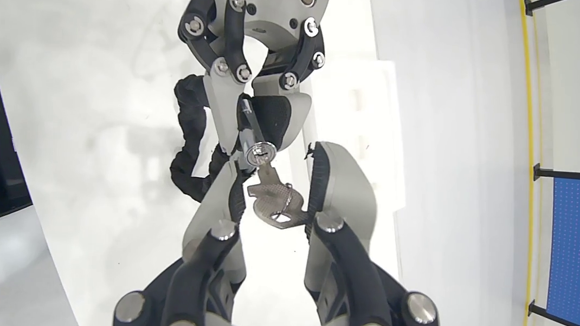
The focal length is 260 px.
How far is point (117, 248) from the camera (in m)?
0.351
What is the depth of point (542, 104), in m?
2.261
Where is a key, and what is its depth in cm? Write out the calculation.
Pixel: (277, 204)
Edges: (257, 184), (299, 224)
Size in the image = sqrt((299 - 257)**2 + (224 - 184)**2) = 58 px
Real size ~ 2.9 cm
Distance = focal length * real size / size in the image = 260 * 2.9 / 58 = 13.0 cm
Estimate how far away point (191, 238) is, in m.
0.089
